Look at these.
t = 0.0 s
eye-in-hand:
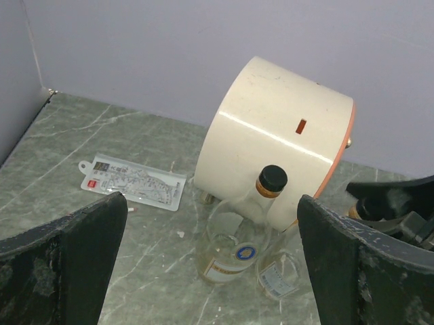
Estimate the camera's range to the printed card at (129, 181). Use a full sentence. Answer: The estimated depth of the printed card at (129, 181) from the camera is 54.2 cm.
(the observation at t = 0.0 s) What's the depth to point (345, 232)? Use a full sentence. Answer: The estimated depth of point (345, 232) from the camera is 9.4 cm.
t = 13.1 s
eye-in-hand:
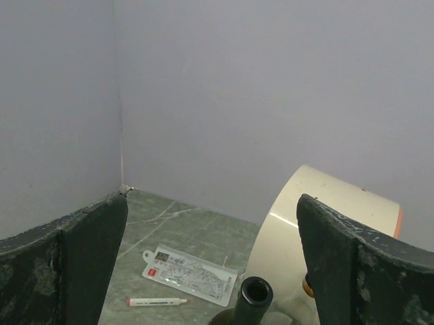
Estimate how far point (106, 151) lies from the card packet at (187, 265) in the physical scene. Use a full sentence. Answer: The estimated distance from point (106, 151) to the card packet at (187, 265) is 30.7 cm.
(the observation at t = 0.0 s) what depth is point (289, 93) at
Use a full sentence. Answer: The photo places point (289, 93) at a depth of 40.0 cm.
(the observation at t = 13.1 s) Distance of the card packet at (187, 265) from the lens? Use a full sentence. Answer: The estimated depth of the card packet at (187, 265) from the camera is 59.6 cm.
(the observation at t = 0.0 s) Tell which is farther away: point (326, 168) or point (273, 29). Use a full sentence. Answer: Ranking point (326, 168) and point (273, 29) by depth, the farther comes out as point (273, 29).
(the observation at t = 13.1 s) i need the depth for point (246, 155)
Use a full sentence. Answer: Relative to the camera, point (246, 155) sits at a depth of 64.4 cm.
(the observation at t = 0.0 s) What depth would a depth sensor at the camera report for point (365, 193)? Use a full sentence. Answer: Along the camera's viewing axis, point (365, 193) is 31.9 cm out.
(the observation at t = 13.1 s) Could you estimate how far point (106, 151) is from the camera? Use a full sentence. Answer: The photo places point (106, 151) at a depth of 65.8 cm.
